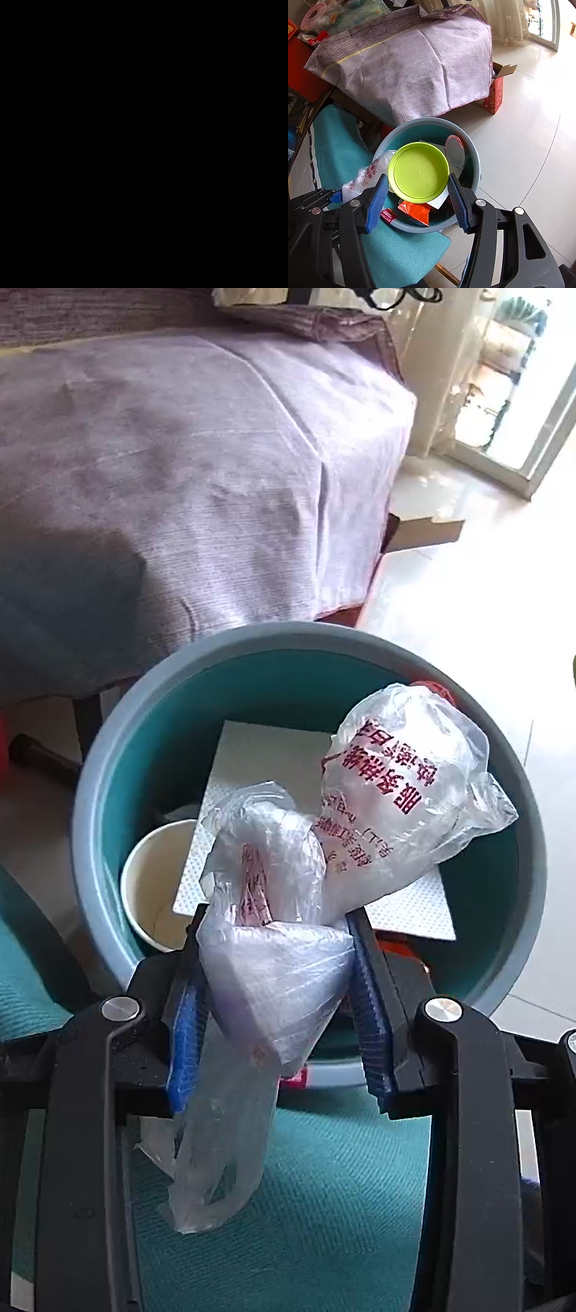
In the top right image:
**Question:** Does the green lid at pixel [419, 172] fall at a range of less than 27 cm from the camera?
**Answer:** yep

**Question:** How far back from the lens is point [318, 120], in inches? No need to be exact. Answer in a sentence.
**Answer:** Along the camera's viewing axis, point [318, 120] is 17 in out.

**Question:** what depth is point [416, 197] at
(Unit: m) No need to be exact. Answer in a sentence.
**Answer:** Point [416, 197] has a depth from the camera of 0.12 m.

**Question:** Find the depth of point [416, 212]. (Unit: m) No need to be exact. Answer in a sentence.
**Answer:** The range from the camera to point [416, 212] is 0.23 m.

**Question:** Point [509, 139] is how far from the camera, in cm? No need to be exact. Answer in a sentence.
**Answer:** The range from the camera to point [509, 139] is 61 cm.

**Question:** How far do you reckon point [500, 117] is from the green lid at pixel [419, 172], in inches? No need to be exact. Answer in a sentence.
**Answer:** A string stretched from point [500, 117] to the green lid at pixel [419, 172] would measure 27 in.

